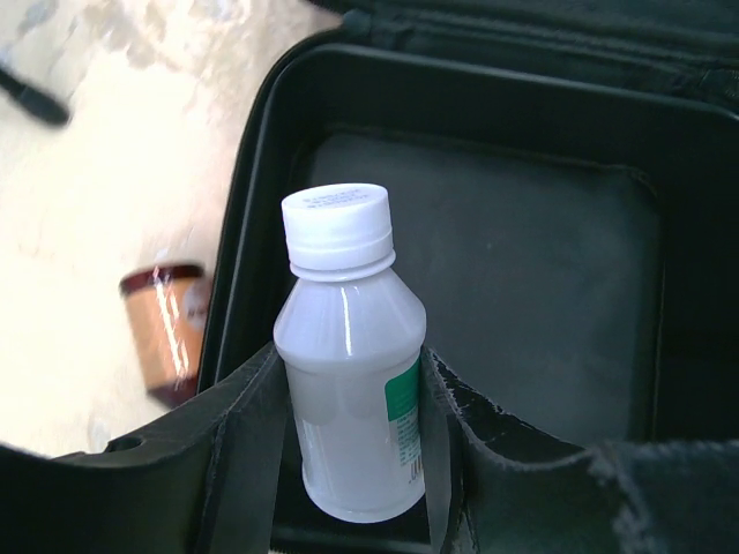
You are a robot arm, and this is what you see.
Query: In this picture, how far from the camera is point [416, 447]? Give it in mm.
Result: Roughly 135 mm.
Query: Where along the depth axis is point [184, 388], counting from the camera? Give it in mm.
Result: I'd estimate 221 mm.
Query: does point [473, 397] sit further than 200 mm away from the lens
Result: No.
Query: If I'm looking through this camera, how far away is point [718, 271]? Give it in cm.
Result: About 23.6 cm.
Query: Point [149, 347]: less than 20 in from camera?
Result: Yes.
